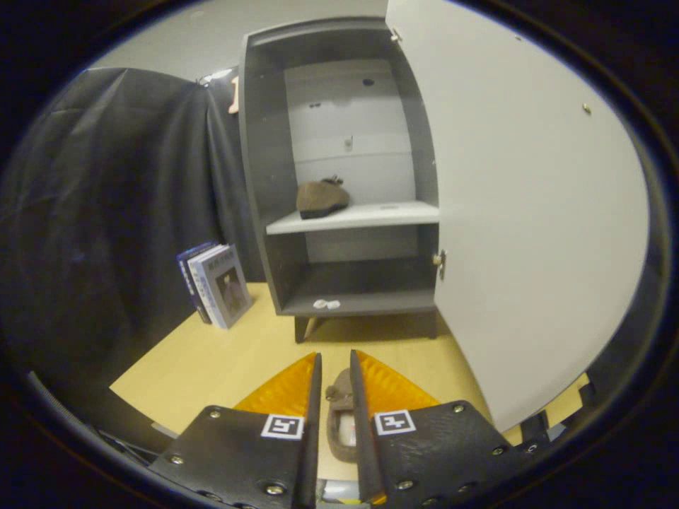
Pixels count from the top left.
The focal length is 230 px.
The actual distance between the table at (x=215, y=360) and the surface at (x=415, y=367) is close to 19 inches.
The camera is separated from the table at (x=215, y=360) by 18 inches.
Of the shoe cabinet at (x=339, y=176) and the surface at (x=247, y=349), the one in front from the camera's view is the surface at (x=247, y=349).
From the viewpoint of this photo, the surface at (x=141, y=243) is 23 inches away.
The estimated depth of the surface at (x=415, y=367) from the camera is 17 inches.
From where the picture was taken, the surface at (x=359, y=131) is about 23 inches away.
